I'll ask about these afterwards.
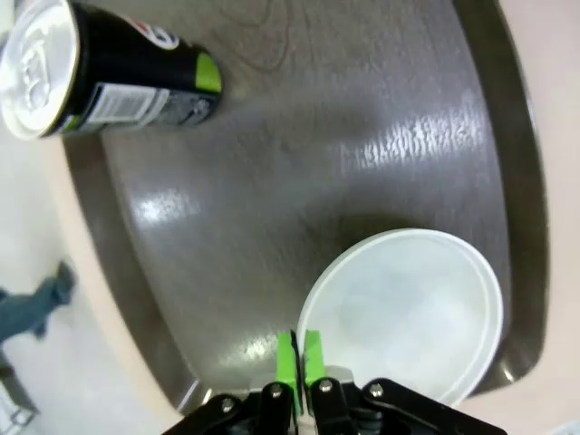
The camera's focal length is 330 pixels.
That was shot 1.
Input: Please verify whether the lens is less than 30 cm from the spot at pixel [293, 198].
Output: yes
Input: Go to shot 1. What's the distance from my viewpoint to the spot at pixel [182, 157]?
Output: 18.4 cm
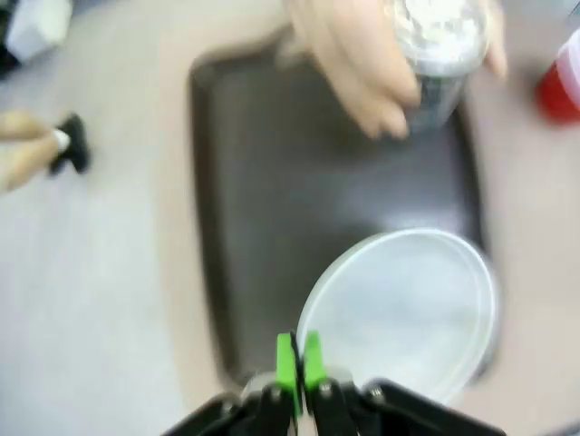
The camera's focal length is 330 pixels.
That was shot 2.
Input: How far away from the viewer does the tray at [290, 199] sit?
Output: 31.2 cm
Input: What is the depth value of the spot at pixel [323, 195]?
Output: 30.6 cm
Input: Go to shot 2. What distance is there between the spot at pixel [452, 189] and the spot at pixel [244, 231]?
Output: 21.3 cm
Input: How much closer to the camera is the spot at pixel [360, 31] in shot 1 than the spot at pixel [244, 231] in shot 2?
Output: 16.7 cm
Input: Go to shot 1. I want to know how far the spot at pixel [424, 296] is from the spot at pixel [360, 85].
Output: 11.9 cm
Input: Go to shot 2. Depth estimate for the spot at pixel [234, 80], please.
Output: 31.9 cm
